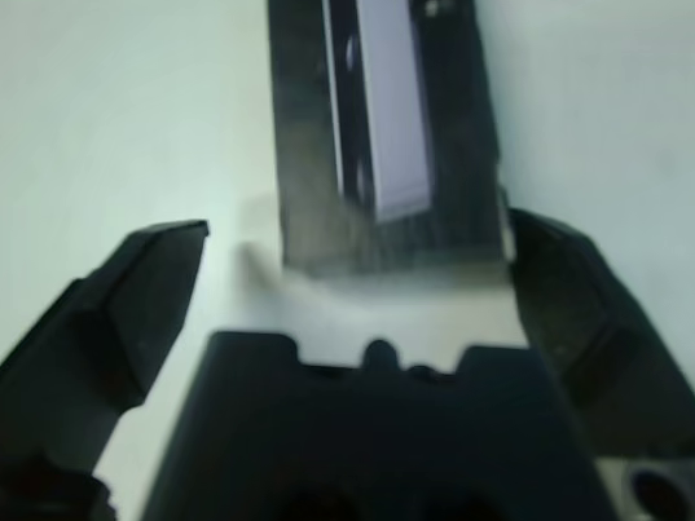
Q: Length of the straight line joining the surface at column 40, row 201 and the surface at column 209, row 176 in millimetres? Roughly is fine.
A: 59
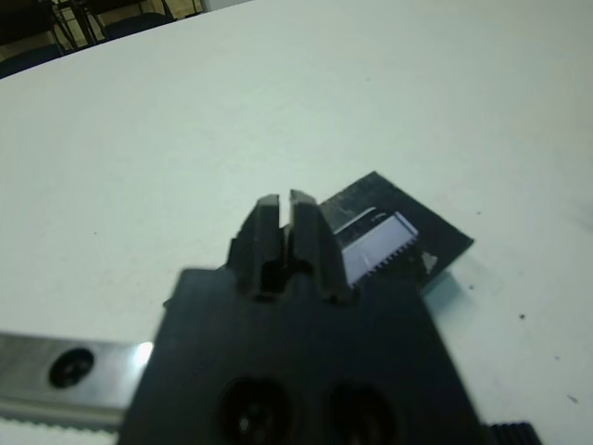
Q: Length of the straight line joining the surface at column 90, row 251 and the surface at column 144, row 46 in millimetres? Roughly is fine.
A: 242
